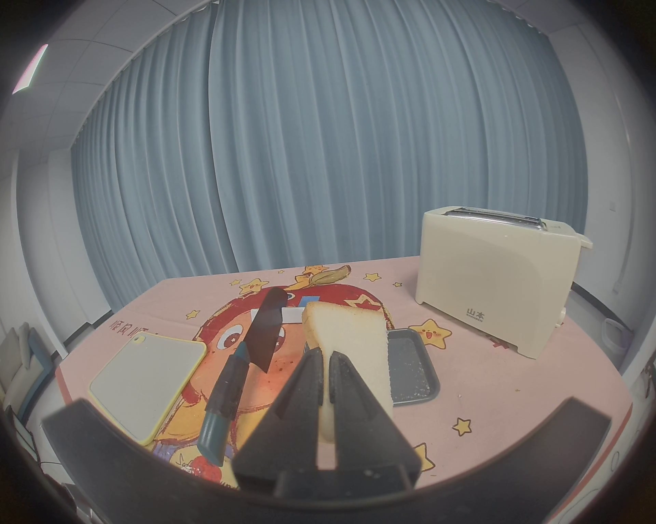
camera-nearest of the point at column 247, row 397 and the point at column 338, row 152: The point at column 247, row 397.
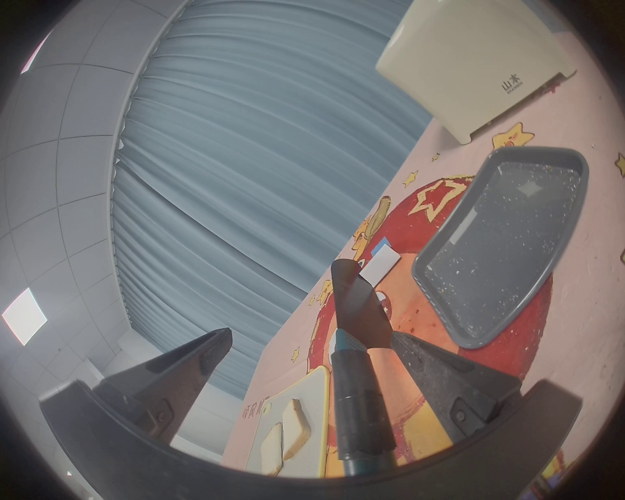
camera-nearest of the point at column 304, row 104 and the point at column 372, row 218: The point at column 372, row 218.
